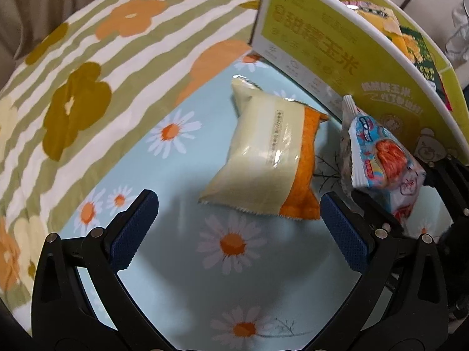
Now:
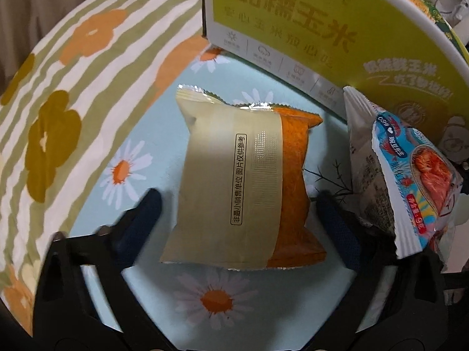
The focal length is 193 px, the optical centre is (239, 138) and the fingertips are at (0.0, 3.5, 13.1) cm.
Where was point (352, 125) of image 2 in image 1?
[344, 122]
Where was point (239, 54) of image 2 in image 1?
[274, 63]
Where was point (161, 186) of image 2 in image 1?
[208, 144]
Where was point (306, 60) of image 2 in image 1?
[323, 75]
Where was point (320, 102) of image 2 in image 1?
[328, 108]
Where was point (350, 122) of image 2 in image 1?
[343, 120]
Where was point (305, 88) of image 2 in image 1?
[319, 96]
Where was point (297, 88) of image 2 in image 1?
[313, 95]
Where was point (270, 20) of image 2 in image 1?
[303, 44]
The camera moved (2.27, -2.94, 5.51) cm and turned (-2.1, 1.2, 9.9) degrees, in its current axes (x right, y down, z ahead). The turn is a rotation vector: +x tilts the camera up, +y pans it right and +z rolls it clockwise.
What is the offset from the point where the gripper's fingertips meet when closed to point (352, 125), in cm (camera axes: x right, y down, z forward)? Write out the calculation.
Same point in image 1: (344, 122)
Lens distortion: too large to triangulate
Depth by eye ≈ 11.1 cm
Right of the camera ≈ 7.4 cm
Down from the camera ≈ -0.8 cm
Offset = (right, down, depth) - fingertips = (7.4, -0.8, 11.1) - (0.0, 3.5, 13.1) = (7.4, -4.3, -2.0) cm
Would the fingertips close on that exact spot? no
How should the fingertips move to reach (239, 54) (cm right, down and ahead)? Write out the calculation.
Same point in image 1: (274, 63)
Lens distortion: too large to triangulate
Depth by eye ≈ 17.3 cm
Right of the camera ≈ -0.1 cm
Down from the camera ≈ -8.1 cm
Offset = (right, down, depth) - fingertips = (-0.1, -8.1, 17.3) - (0.0, 3.5, 13.1) = (-0.1, -11.6, 4.2) cm
Would the fingertips close on that exact spot? no
